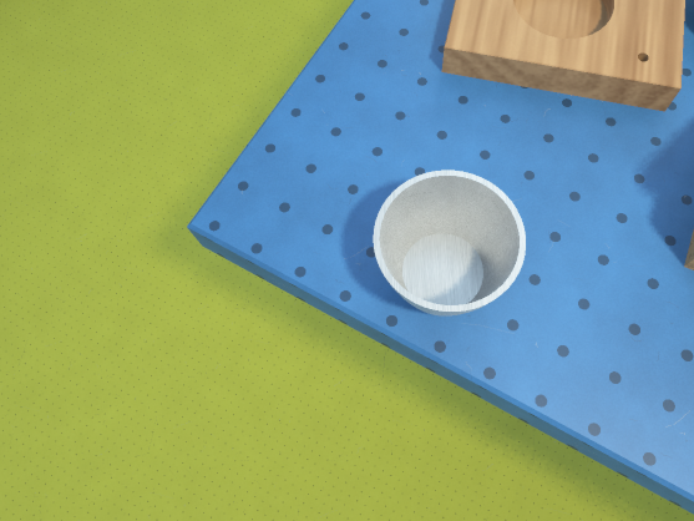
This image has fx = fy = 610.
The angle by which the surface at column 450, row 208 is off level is 77°.
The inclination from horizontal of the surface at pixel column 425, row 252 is 0°.
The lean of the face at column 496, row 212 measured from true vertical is 11°.
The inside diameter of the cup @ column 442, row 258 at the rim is 56mm.
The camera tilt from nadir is 20°.
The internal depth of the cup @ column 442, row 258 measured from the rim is 41mm.
